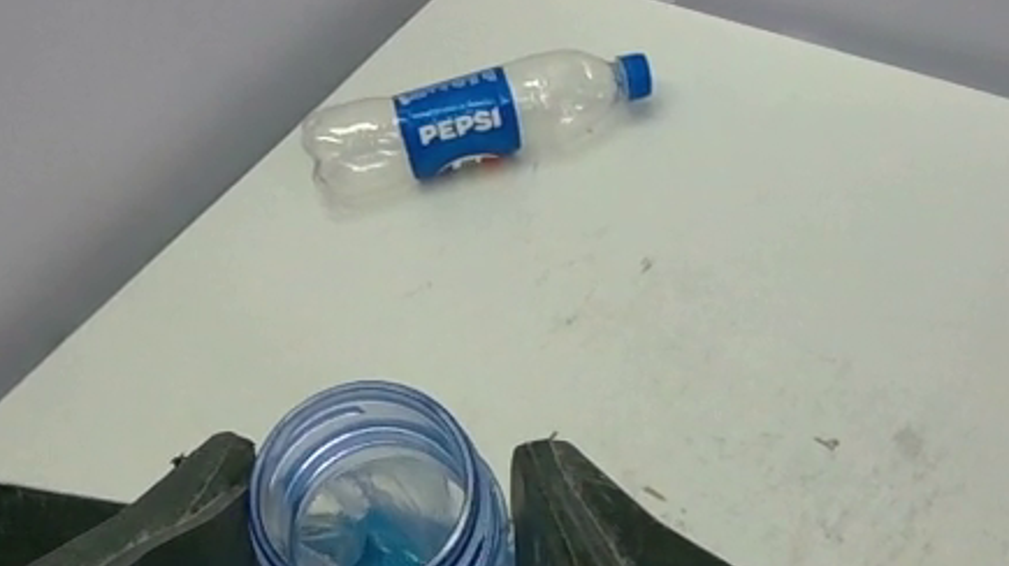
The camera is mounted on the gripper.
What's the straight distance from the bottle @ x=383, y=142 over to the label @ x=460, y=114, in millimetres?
58 mm
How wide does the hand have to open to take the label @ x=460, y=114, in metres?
0.074 m
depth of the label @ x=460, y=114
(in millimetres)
656 mm
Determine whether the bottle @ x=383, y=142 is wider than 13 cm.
No
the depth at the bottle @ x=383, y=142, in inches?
26.8 in
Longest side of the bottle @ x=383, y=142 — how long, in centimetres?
23.1 cm
